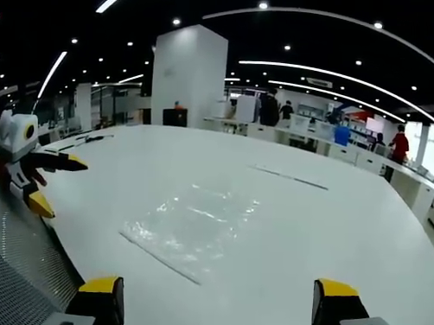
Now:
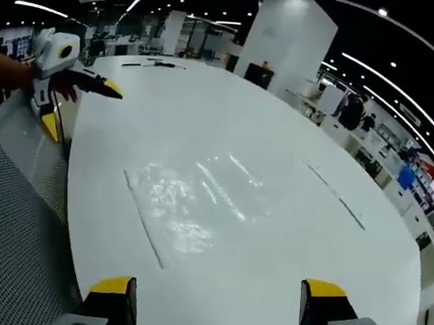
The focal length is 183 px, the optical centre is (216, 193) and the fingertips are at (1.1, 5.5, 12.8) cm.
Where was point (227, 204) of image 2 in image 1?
[215, 221]
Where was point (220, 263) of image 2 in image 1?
[239, 262]
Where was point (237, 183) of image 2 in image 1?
[210, 203]
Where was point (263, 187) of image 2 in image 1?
[233, 197]
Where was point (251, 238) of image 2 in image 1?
[248, 235]
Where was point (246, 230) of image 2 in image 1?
[242, 233]
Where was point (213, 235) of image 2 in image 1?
[221, 247]
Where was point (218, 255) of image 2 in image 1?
[233, 260]
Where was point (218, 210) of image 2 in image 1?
[210, 228]
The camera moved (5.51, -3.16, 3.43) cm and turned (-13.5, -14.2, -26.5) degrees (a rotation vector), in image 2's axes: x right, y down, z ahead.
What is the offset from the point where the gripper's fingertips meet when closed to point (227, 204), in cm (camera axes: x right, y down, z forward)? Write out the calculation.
Match in image 1: (215, 221)
Lens distortion: small
Corrected for the turn = (215, 221) rotated by (13.5, 14.2, 26.5) degrees = (257, 186)
Parallax in x = 257 - 227 = 30 px
Pixels from centre = 257 - 216 = 41 px
Depth = (focal length · move right - pixels from centre · move ahead) / parallax = (183 · 5.51 - 41 · 3.43) / 30 = (1008.33 - 140.63) / 30 = 867.7 / 30 = 28.9 cm
Right of the camera = (x - centre x) · depth / focal length = (227 - 216) · 28.9 / 183 = 1.7 cm
Down from the camera = (y - centre y) · depth / focal length = (204 - 193) · 28.9 / 183 = 1.7 cm
From the fingertips = (right, down, depth) - fingertips = (1.7, 1.7, 28.9) - (1.1, 5.5, 12.8) = (0.6, -3.8, 16.1) cm
If I closed now, would that point be between the fingertips? no
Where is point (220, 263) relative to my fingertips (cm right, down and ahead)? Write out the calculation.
Match in image 1: (239, 262)
Lens distortion: small
Corrected for the turn = (239, 262) rotated by (13.5, 14.2, 26.5) degrees = (259, 232)
Parallax in x = 259 - 220 = 39 px
Pixels from centre = 259 - 216 = 43 px
Depth = (focal length · move right - pixels from centre · move ahead) / parallax = (183 · 5.51 - 43 · 3.43) / 39 = (1008.33 - 147.49) / 39 = 860.84 / 39 = 22.1 cm
Right of the camera ≈ 0.6 cm
Down from the camera ≈ 8.9 cm
From the fingertips = (right, down, depth) - fingertips = (0.6, 8.9, 22.1) - (1.1, 5.5, 12.8) = (-0.5, 3.4, 9.3) cm
If I closed now, would that point be between the fingertips? no
